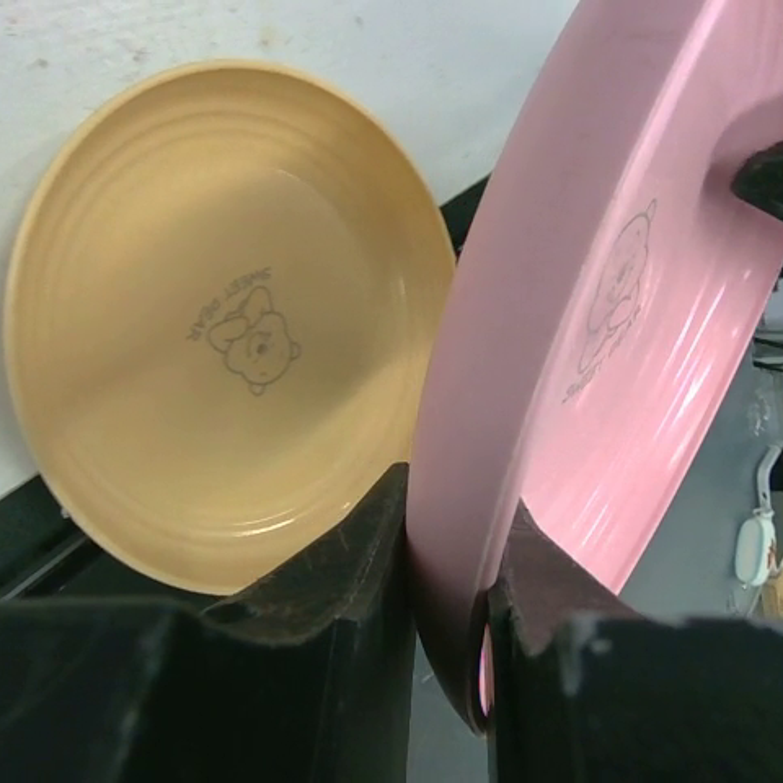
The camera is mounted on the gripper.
- If the robot shifts sideways to the camera's right, does it go toward or away from the pink white-dotted plate at (646, 88)?
- Toward.
- Is a left pan the correct fix for the pink white-dotted plate at (646, 88) being off-centre?
- No.
- Would pulling the top plate at (234, 256) to the left bring it closer to the centre of the photo?
- No.
